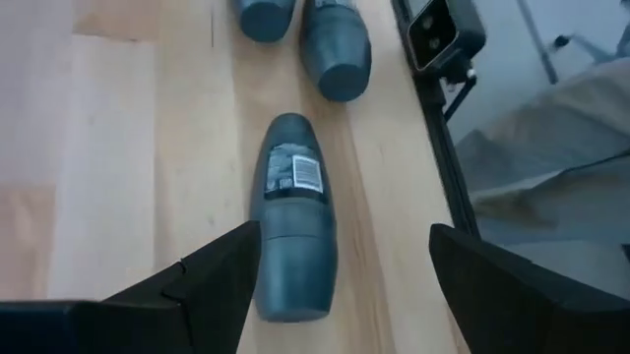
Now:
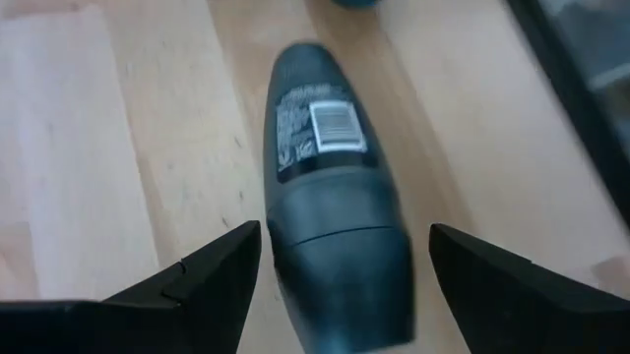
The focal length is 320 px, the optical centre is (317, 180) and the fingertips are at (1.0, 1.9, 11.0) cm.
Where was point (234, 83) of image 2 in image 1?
[239, 124]
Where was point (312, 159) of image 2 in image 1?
[289, 190]
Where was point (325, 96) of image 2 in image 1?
[303, 153]
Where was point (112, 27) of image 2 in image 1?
[158, 64]
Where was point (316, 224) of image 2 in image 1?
[282, 229]
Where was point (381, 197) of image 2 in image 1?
[326, 221]
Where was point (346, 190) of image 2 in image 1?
[305, 212]
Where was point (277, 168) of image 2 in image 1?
[264, 190]
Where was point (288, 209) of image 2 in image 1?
[267, 217]
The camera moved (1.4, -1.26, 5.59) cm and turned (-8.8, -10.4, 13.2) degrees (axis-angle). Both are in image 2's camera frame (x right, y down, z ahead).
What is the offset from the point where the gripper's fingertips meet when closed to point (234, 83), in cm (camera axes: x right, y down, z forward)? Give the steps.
Match in image 1: (239, 124)
Lens distortion: small
With the camera's turn undone = (239, 124) rotated by (8.8, 10.4, -13.2) degrees = (280, 88)
Parallax in x = 280 - 234 = 46 px
Pixels from centre = 280 - 317 = -37 px
Depth = (focal length · move right - pixels from centre · move ahead) / parallax = (320 · 1.4 - (-37) · 5.59) / 46 = (448 - (-206.83)) / 46 = 654.83 / 46 = 14.2 cm
Right of the camera = (x - centre x) · depth / focal length = (234 - 317) · 14.2 / 320 = -3.7 cm
Down from the camera = (y - centre y) · depth / focal length = (83 - 180) · 14.2 / 320 = -4.3 cm
Offset = (right, down, depth) - fingertips = (-3.7, -4.3, 14.2) - (1.0, 1.9, 11.0) = (-4.7, -6.2, 3.2) cm
Between the fingers? no
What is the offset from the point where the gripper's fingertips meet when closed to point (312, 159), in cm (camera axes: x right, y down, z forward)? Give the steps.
Match in image 1: (289, 190)
Lens distortion: small
With the camera's turn undone = (289, 190) rotated by (8.8, 10.4, -13.2) degrees = (344, 140)
Parallax in x = 344 - 312 = 32 px
Pixels from centre = 344 - 317 = 27 px
Depth = (focal length · move right - pixels from centre · move ahead) / parallax = (320 · 1.4 - 27 · 5.59) / 32 = (448 - 150.93) / 32 = 297.07 / 32 = 9.3 cm
Right of the camera = (x - centre x) · depth / focal length = (312 - 317) · 9.3 / 320 = -0.1 cm
Down from the camera = (y - centre y) · depth / focal length = (159 - 180) · 9.3 / 320 = -0.6 cm
Offset = (right, down, depth) - fingertips = (-0.1, -0.6, 9.3) - (1.0, 1.9, 11.0) = (-1.1, -2.5, -1.7) cm
Between the fingers? no
